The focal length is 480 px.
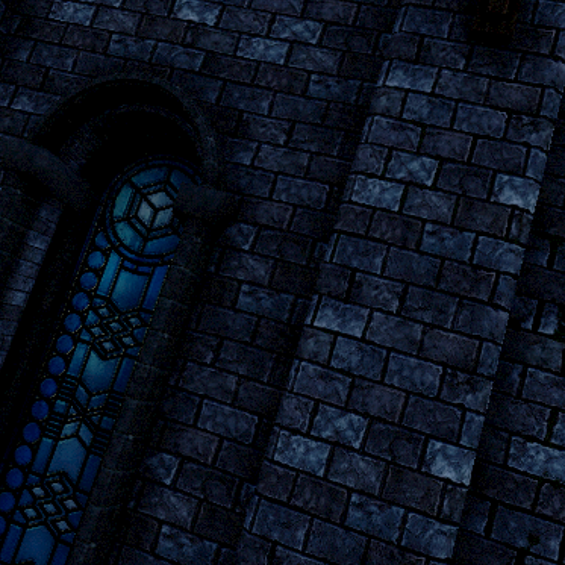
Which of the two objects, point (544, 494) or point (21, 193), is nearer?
point (544, 494)

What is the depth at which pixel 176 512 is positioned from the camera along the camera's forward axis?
111 inches

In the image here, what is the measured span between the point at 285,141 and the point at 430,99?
0.94 metres

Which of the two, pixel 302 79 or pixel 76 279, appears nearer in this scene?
pixel 302 79

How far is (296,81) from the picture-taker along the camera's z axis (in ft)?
10.9

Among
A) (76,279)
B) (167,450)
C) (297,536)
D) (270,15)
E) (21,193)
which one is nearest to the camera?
(297,536)

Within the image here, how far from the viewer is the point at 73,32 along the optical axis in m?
3.66

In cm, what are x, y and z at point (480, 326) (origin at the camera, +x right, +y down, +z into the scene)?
(105, 23, 253)

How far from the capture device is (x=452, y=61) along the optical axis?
2.88 metres

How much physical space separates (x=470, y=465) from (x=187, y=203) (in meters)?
2.12

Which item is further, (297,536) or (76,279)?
(76,279)

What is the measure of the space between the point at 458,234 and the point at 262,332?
4.15ft

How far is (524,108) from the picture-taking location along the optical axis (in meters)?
2.75

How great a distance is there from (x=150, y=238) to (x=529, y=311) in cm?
264

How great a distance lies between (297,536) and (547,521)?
4.42 feet

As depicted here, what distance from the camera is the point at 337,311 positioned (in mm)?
2651

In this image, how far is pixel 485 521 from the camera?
2579 mm

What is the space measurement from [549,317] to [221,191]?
6.69 feet

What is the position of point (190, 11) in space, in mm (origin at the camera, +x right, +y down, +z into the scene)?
(-659, -1941, 3557)

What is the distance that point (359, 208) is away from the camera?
2761mm

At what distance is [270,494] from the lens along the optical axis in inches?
98.0

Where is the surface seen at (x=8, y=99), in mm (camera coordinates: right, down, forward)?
(-1999, -1333, 3613)

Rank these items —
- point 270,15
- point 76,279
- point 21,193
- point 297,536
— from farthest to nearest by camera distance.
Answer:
point 76,279 > point 270,15 > point 21,193 > point 297,536
